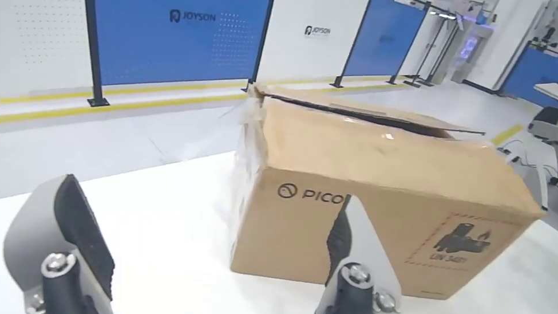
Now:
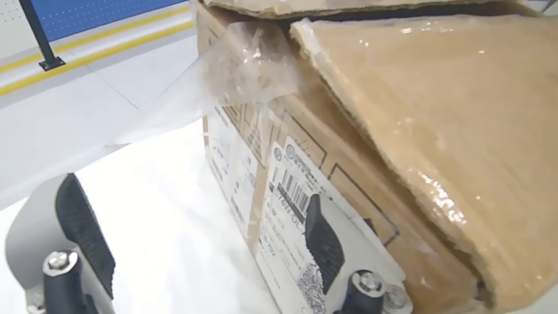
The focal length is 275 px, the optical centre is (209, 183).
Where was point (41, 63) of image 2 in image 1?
[89, 99]
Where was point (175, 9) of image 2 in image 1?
[209, 84]
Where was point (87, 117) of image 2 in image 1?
[118, 150]
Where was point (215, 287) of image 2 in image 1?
[223, 248]
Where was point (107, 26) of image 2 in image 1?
[151, 83]
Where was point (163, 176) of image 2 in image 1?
[199, 185]
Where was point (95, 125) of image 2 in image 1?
[123, 158]
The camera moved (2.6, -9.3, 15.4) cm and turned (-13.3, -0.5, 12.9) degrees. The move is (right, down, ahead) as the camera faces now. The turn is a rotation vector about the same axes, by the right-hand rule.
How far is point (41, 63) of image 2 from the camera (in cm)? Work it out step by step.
In image 1: (89, 99)
Lens distortion: too large to triangulate
Depth ≈ 171.2 cm
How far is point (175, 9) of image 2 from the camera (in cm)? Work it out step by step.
In image 1: (209, 84)
Lens distortion: small
With the camera's turn undone = (209, 84) rotated by (13.3, 0.5, -12.9) degrees = (179, 7)
Disparity in x = 179 - 175 = 4 px, too small to triangulate
Depth ≈ 214.5 cm
